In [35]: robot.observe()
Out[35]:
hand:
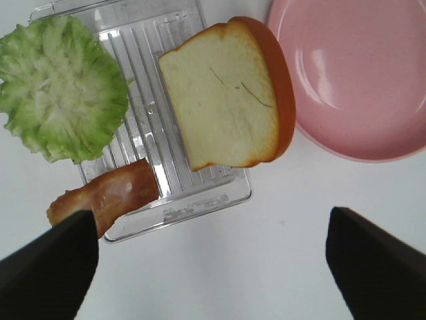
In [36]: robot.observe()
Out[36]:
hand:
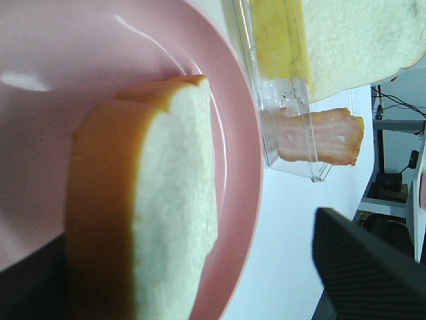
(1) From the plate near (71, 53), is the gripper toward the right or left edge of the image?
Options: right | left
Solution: right
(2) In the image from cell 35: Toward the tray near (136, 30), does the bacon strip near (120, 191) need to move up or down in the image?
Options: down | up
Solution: up
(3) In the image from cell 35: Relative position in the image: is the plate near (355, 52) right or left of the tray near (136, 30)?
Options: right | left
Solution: right
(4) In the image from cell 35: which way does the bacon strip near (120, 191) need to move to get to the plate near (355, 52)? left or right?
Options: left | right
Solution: right
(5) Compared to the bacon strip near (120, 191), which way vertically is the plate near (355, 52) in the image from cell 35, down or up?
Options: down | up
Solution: up
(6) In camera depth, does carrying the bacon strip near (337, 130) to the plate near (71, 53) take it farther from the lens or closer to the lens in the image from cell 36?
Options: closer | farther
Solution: closer
